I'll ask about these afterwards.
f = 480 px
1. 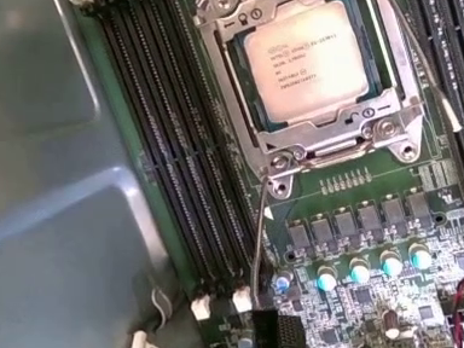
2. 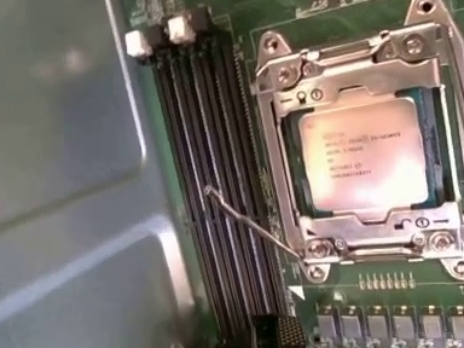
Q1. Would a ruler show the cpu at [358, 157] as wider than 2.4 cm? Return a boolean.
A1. true

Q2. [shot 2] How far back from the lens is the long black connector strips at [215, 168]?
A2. 20.4 cm

